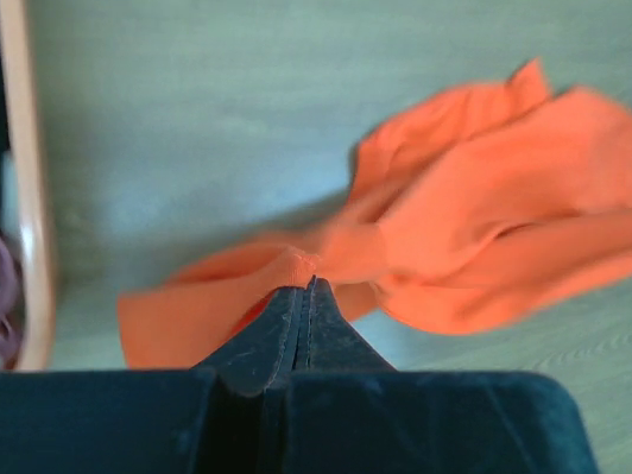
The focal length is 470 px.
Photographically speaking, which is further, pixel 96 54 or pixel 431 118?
pixel 431 118

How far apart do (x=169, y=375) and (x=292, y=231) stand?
1.207 ft

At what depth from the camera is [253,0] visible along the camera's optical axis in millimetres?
390

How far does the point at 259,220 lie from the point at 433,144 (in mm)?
183

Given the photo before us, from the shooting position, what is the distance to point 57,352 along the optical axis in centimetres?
34.0

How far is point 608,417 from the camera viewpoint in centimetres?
53.9

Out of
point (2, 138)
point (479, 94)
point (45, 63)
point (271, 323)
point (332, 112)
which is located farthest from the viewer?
point (479, 94)

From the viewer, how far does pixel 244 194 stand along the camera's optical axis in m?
0.388

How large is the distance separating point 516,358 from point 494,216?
157 millimetres

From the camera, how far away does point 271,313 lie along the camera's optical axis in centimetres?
10.7

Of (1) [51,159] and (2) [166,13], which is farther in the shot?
(2) [166,13]

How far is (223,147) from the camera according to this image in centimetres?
38.2

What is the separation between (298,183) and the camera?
40.4 centimetres

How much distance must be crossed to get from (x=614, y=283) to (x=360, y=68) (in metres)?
0.398

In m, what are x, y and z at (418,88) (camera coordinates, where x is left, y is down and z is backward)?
(-0.100, -0.144, -0.448)

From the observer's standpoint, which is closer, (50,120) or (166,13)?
(50,120)

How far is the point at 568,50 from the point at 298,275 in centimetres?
52.8

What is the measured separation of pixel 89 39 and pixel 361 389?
39.1 cm

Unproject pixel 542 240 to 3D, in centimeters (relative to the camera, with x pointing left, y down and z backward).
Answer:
(-21.7, 0.3, -44.0)

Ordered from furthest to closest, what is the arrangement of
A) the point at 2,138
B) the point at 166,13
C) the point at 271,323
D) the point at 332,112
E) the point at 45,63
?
the point at 332,112 → the point at 166,13 → the point at 45,63 → the point at 2,138 → the point at 271,323

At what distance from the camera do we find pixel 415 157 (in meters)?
0.432

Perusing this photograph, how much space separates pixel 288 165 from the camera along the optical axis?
40.1cm

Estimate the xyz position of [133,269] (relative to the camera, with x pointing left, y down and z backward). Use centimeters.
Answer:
(13.9, 2.4, -35.7)
